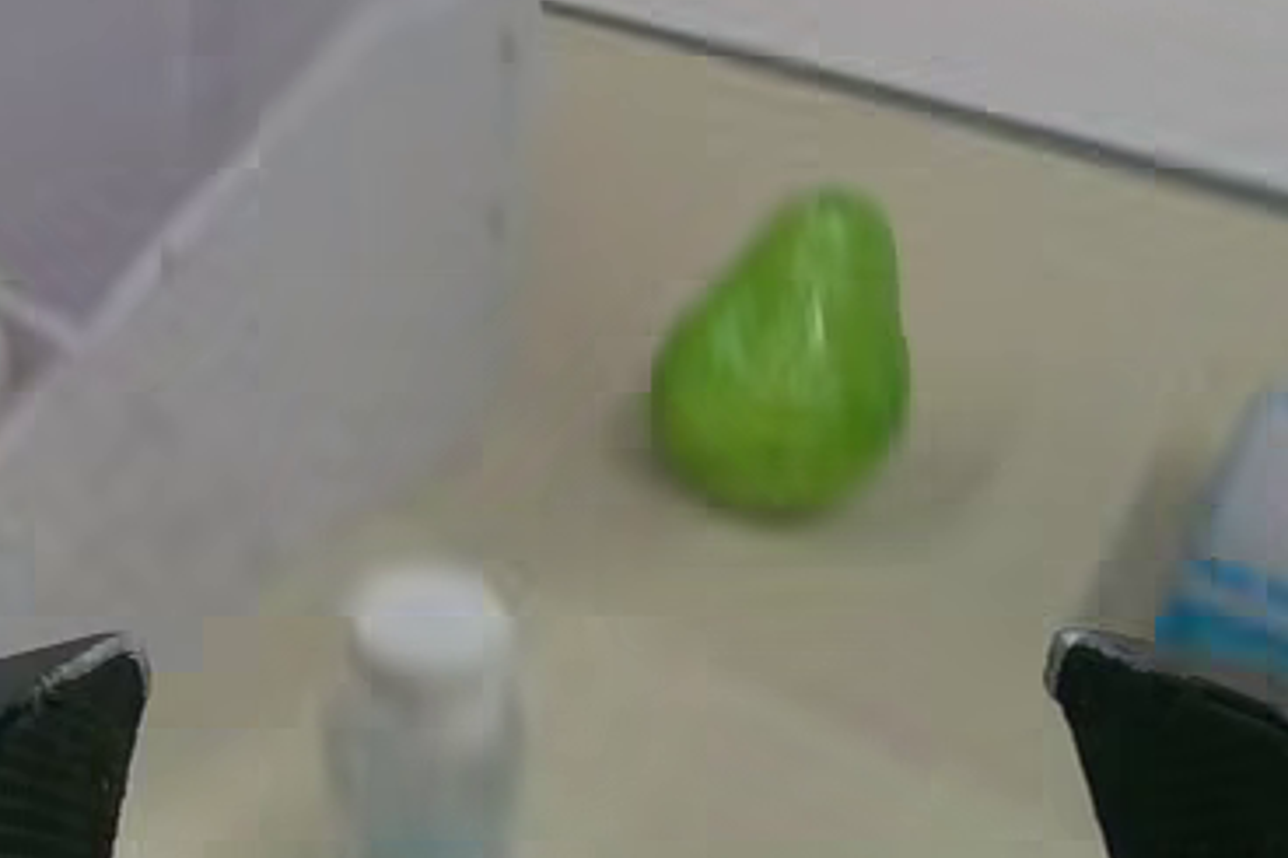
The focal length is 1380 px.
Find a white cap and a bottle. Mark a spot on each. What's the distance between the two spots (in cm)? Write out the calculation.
White cap: at (432, 628), depth ≈ 19.6 cm
Bottle: at (425, 719), depth ≈ 19.8 cm
Difference across the image ≈ 1.3 cm
Depth difference = 19.8 - 19.6 = 0.2 cm
Total distance = √(difference across the image² + depth difference²) = √(1.3² + 0.2²) = 1.3 cm
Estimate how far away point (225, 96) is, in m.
0.38
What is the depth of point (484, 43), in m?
0.33
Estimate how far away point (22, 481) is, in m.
0.27
